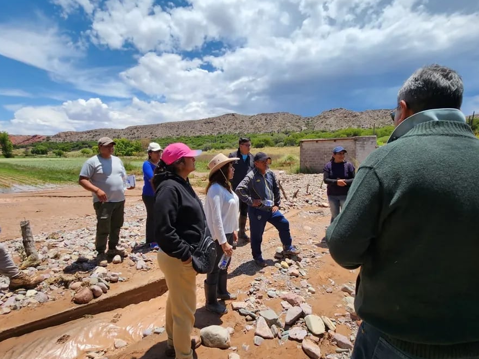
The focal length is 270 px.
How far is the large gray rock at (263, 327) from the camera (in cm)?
313.5
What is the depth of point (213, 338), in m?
2.984
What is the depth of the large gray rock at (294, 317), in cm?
329.0
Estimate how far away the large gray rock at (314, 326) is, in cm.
314.1
